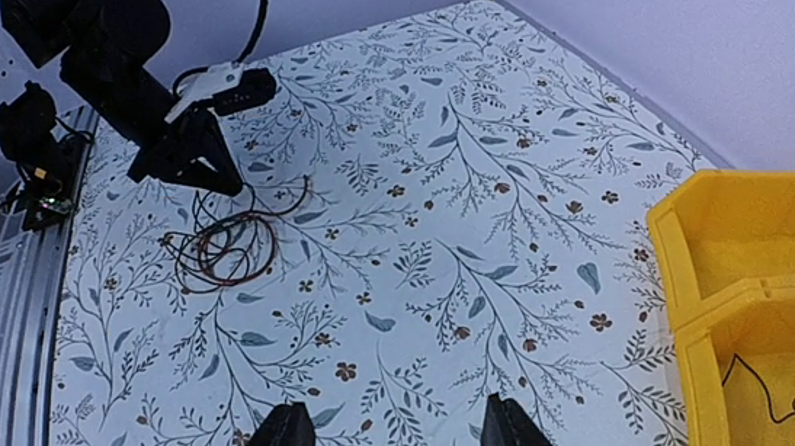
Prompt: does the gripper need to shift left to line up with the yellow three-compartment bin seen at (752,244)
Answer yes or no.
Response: no

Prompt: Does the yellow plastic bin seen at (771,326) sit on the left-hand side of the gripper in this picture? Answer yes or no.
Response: no

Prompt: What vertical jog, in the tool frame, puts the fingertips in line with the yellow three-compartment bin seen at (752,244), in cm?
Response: 13.1 cm down

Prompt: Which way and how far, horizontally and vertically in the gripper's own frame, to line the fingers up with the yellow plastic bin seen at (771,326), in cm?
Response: 27.1 cm right, 12.6 cm down

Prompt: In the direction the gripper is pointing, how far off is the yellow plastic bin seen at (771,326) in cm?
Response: 13.0 cm

